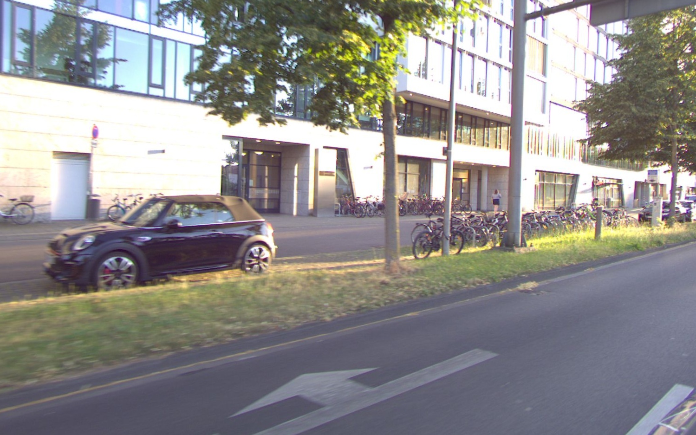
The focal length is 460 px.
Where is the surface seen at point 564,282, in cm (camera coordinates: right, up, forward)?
(392, -114, 895)

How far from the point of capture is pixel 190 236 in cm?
727

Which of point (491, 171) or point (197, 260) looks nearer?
point (197, 260)

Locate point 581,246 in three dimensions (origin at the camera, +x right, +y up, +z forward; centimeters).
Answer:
(622, -73, 1312)

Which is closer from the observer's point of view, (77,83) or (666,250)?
(666,250)

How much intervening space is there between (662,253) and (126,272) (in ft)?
46.7

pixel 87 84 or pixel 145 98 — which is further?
pixel 145 98

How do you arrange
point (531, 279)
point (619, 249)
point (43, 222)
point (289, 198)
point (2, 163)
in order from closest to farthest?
1. point (531, 279)
2. point (619, 249)
3. point (2, 163)
4. point (43, 222)
5. point (289, 198)

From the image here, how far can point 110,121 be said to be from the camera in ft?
54.6

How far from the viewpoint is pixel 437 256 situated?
404 inches

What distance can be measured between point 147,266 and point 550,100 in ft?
124

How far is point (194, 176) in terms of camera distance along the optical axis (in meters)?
19.3

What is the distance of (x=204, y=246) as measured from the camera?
7.64m

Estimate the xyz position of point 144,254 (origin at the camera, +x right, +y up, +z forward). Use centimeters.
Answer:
(-311, -55, 682)

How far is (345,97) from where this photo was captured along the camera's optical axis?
9.63 metres

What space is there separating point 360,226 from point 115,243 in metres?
13.2

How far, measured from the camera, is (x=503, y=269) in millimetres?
9001

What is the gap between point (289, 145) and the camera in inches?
985

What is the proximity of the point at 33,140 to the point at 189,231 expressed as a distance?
11.6m

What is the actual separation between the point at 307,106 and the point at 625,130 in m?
19.7

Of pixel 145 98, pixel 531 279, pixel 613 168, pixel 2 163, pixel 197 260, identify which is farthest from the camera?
pixel 613 168

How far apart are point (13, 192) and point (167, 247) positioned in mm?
11413

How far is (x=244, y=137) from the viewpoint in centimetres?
2170
